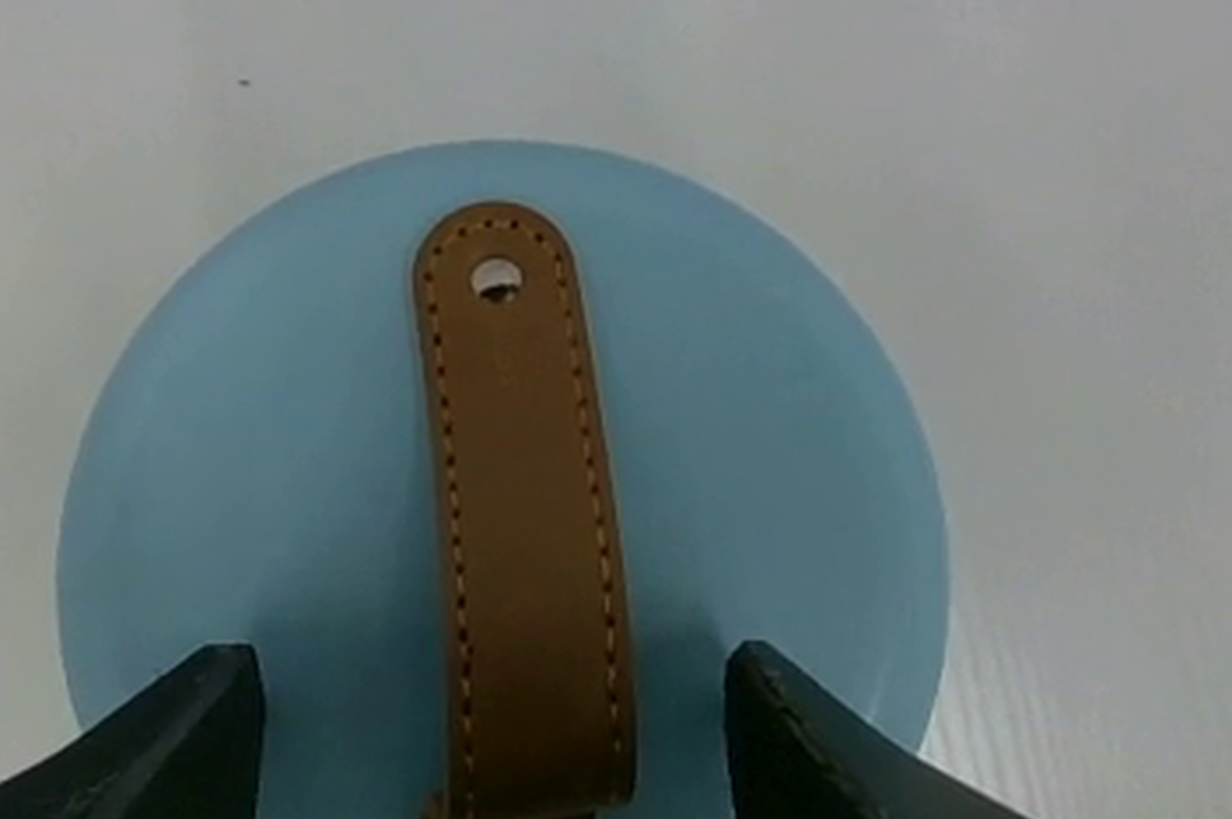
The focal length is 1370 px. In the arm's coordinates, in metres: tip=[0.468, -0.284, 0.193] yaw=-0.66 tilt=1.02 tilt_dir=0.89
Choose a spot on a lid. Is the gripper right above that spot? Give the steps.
Lid: at (215, 467)
Spot straight below the gripper: (481, 678)
Gap right in the picture ≈ -0.030 m
Gap up in the picture ≈ 0.025 m
Picture right, in the arm's axes = (cos(yaw), sin(yaw)) = (cos(-0.66), sin(-0.66)) = (0.790, -0.613)
Picture up, in the arm's axes = (-sin(yaw), cos(yaw)) = (0.613, 0.790)
Move = gap right × picture right + gap up × picture up = -0.030 × (0.790, -0.613) + 0.025 × (0.613, 0.790) = (-0.008, 0.038) m
Target = tip + move = (0.468, -0.284) + (-0.008, 0.038) = (0.460, -0.246) m
Distance to move = √((-0.008)² + 0.038²) = 0.039 m
Lined up (within 0.02 m)? 0.039 ≥ 0.02, so no
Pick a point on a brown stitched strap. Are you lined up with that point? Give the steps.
Brown stitched strap: at (523, 505)
Spot straight below the gripper: (481, 678)
Gap right in the picture ≈ 0.004 m
Gap up in the picture ≈ 0.018 m
Picture right, in the arm's axes = (cos(yaw), sin(yaw)) = (cos(-0.66), sin(-0.66)) = (0.790, -0.613)
Picture up, in the arm's axes = (-sin(yaw), cos(yaw)) = (0.613, 0.790)
Move = gap right × picture right + gap up × picture up = 0.004 × (0.790, -0.613) + 0.018 × (0.613, 0.790) = (0.014, 0.012) m
Target = tip + move = (0.468, -0.284) + (0.014, 0.012) = (0.482, -0.272) m
Distance to move = √(0.014² + 0.012²) = 0.018 m
Lined up (within 0.02 m)? 0.018 < 0.02, so yes
